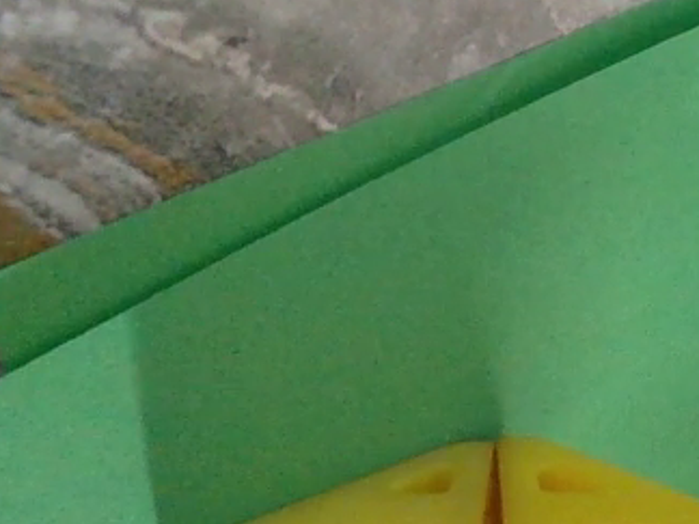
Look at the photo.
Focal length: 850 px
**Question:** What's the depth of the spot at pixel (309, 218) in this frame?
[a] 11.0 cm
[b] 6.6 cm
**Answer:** [b]

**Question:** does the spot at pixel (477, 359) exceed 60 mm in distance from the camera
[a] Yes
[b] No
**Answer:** [a]

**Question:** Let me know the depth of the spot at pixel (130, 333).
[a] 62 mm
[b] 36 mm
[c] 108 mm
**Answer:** [a]

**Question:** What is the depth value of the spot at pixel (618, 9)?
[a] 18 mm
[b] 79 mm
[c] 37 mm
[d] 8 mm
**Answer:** [b]

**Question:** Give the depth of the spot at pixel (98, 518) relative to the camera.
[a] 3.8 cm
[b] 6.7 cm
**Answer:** [b]

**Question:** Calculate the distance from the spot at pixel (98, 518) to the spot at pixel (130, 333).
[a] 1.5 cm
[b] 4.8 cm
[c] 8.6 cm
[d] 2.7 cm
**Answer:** [a]

